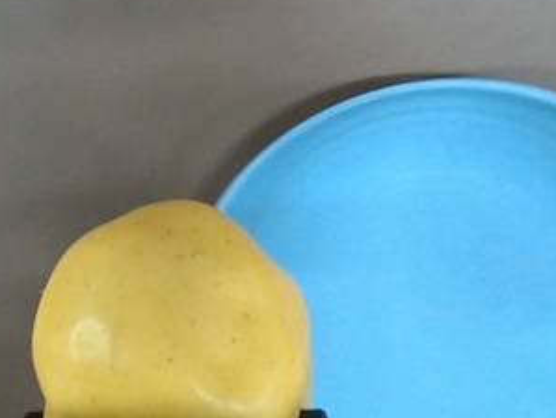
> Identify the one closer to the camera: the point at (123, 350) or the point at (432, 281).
The point at (123, 350).
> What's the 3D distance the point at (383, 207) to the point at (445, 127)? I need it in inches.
1.5 inches.
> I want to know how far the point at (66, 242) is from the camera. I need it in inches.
12.2 inches.
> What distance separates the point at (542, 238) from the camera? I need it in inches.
11.4 inches.
